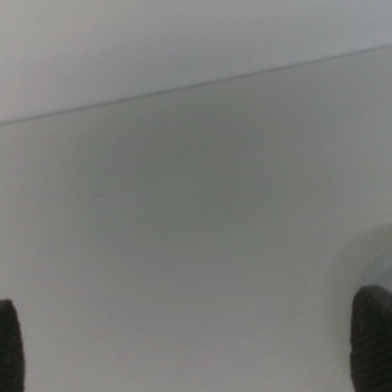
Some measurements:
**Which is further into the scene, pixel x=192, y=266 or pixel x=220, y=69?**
pixel x=220, y=69

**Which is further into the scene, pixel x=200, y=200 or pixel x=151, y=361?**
pixel x=200, y=200

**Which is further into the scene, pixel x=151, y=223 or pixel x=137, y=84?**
pixel x=137, y=84

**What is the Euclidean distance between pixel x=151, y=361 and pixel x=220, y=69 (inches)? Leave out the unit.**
13.0

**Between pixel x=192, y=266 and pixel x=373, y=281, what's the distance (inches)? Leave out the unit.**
6.2

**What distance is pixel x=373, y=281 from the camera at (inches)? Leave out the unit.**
18.8

